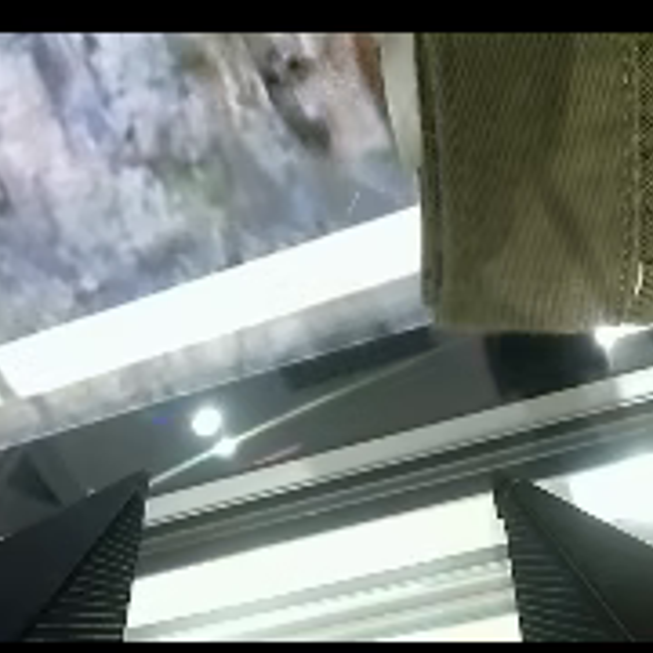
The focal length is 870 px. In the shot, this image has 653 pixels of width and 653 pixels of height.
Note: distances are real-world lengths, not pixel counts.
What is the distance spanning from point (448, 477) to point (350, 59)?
148 millimetres

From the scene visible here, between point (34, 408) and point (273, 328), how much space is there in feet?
0.33

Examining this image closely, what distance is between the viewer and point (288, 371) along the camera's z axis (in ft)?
0.97

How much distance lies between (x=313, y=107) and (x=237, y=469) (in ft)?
0.45

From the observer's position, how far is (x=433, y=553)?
325 mm

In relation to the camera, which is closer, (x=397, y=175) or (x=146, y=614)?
(x=397, y=175)

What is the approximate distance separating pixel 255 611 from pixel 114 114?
8.04 inches

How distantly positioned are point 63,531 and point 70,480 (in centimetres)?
24.0

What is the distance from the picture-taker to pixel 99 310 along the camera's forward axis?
0.960 feet

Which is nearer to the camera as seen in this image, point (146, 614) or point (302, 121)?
point (302, 121)

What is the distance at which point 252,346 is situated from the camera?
0.29m

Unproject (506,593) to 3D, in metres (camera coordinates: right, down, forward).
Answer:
(0.068, 0.100, 0.327)

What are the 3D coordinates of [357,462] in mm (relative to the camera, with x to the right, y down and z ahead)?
(11, 49, 310)

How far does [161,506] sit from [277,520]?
45mm

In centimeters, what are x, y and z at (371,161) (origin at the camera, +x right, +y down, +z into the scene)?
(1.3, -4.8, 25.6)

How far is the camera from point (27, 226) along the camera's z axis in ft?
0.92

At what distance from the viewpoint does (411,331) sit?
283 millimetres

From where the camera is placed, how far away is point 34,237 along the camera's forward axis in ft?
0.93

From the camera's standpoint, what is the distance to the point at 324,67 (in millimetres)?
244

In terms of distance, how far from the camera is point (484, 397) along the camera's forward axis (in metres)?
0.29
